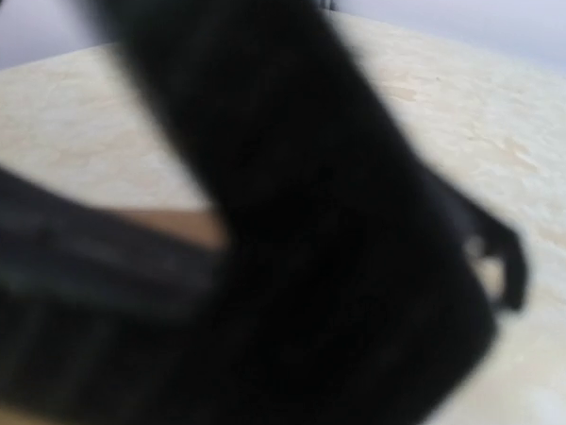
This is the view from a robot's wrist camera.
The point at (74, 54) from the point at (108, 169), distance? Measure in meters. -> 0.307
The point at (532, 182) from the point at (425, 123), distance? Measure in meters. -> 0.092
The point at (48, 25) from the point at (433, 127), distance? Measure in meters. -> 0.463
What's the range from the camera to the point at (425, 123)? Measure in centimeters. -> 32.6
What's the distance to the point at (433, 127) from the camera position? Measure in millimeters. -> 319
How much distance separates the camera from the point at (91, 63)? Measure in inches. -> 18.4
